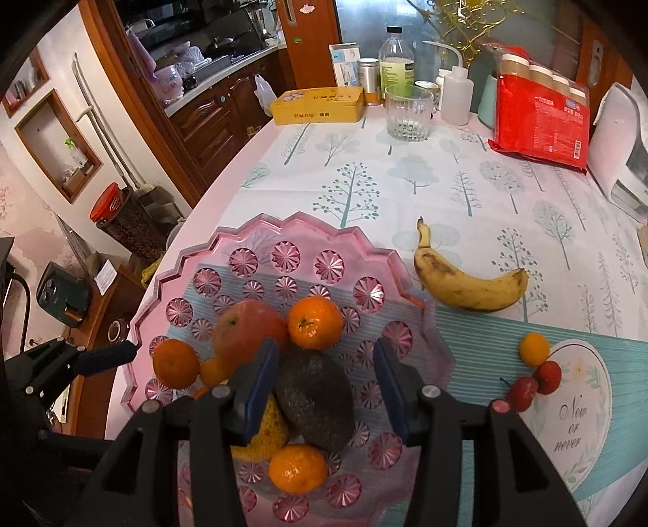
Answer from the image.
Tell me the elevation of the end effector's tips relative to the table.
The drop is 9.8 cm.
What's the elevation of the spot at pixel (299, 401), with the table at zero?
It's 5.7 cm up.
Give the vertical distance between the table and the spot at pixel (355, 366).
It's 1.9 cm up.
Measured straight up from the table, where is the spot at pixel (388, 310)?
Its height is 4.8 cm.
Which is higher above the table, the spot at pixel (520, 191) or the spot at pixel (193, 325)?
It's the spot at pixel (193, 325).
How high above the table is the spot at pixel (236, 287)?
Its height is 3.0 cm.
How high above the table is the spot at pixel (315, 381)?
Its height is 5.4 cm.
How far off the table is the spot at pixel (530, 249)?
Its height is 0.0 cm.
